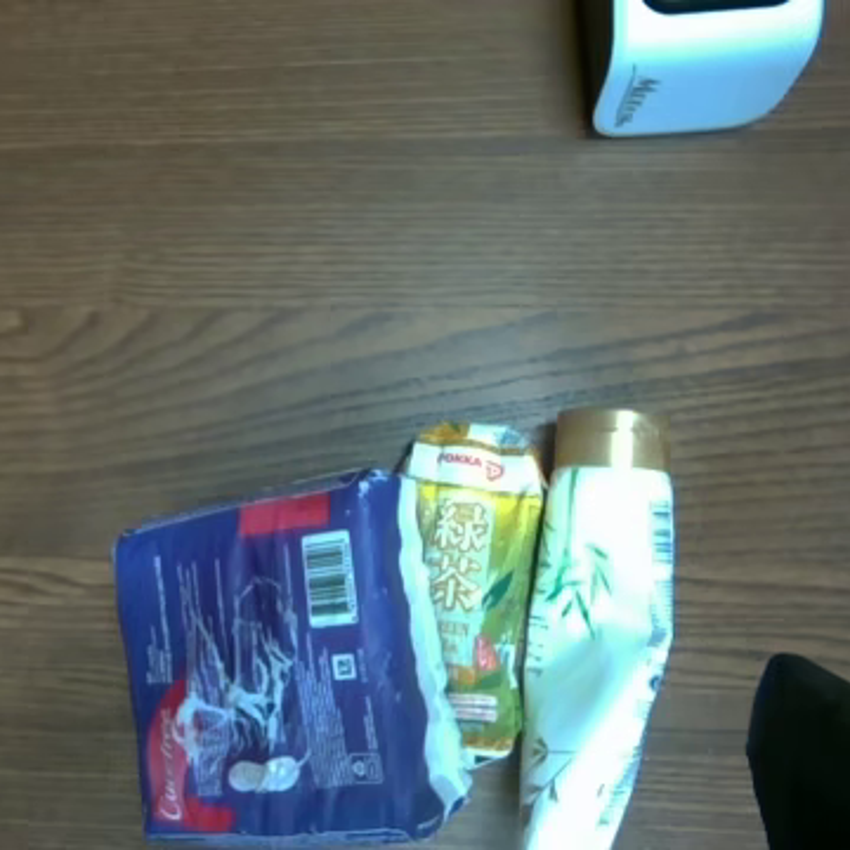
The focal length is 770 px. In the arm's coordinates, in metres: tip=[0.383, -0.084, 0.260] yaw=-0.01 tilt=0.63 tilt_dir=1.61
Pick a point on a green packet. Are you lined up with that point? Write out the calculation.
Green packet: at (475, 461)
Spot straight below the gripper: (345, 609)
Gap right in the image ~ 0.054 m
Gap up in the image ~ 0.060 m
Image right, in the arm's axes = (cos(yaw), sin(yaw)) = (cos(-0.01), sin(-0.01)) = (1.000, -0.010)
Image up, in the arm's axes = (-sin(yaw), cos(yaw)) = (0.010, 1.000)
Move = gap right * image right + gap up * image up = 0.054 * (1.000, -0.010) + 0.060 * (0.010, 1.000) = (0.055, 0.059) m
Target = tip + move = (0.383, -0.084) + (0.055, 0.059) = (0.438, -0.025) m
Distance to move = sqrt(0.055**2 + 0.059**2) = 0.081 m
Lined up (within 0.02 m)? 0.081 >= 0.02, so no
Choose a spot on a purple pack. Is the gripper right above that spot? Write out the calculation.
Purple pack: at (296, 723)
Spot straight below the gripper: (345, 609)
Gap right in the image ~ -0.017 m
Gap up in the image ~ -0.039 m
Image right, in the arm's axes = (cos(yaw), sin(yaw)) = (cos(-0.01), sin(-0.01)) = (1.000, -0.010)
Image up, in the arm's axes = (-sin(yaw), cos(yaw)) = (0.010, 1.000)
Move = gap right * image right + gap up * image up = -0.017 * (1.000, -0.010) + (-0.039) * (0.010, 1.000) = (-0.017, -0.039) m
Target = tip + move = (0.383, -0.084) + (-0.017, -0.039) = (0.366, -0.123) m
Distance to move = sqrt((-0.017)**2 + (-0.039)**2) = 0.043 m
Lined up (within 0.02 m)? 0.043 >= 0.02, so no
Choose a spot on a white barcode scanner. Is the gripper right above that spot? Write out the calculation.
White barcode scanner: at (695, 60)
Spot straight below the gripper: (345, 609)
Gap right in the image ~ 0.150 m
Gap up in the image ~ 0.234 m
Image right, in the arm's axes = (cos(yaw), sin(yaw)) = (cos(-0.01), sin(-0.01)) = (1.000, -0.010)
Image up, in the arm's axes = (-sin(yaw), cos(yaw)) = (0.010, 1.000)
Move = gap right * image right + gap up * image up = 0.150 * (1.000, -0.010) + 0.234 * (0.010, 1.000) = (0.152, 0.233) m
Target = tip + move = (0.383, -0.084) + (0.152, 0.233) = (0.535, 0.149) m
Distance to move = sqrt(0.152**2 + 0.233**2) = 0.278 m
Lined up (within 0.02 m)? 0.278 >= 0.02, so no
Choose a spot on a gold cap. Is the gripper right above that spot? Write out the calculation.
Gold cap: at (605, 437)
Spot straight below the gripper: (345, 609)
Gap right in the image ~ 0.107 m
Gap up in the image ~ 0.069 m
Image right, in the arm's axes = (cos(yaw), sin(yaw)) = (cos(-0.01), sin(-0.01)) = (1.000, -0.010)
Image up, in the arm's axes = (-sin(yaw), cos(yaw)) = (0.010, 1.000)
Move = gap right * image right + gap up * image up = 0.107 * (1.000, -0.010) + 0.069 * (0.010, 1.000) = (0.108, 0.068) m
Target = tip + move = (0.383, -0.084) + (0.108, 0.068) = (0.491, -0.016) m
Distance to move = sqrt(0.108**2 + 0.068**2) = 0.128 m
Lined up (within 0.02 m)? 0.128 >= 0.02, so no
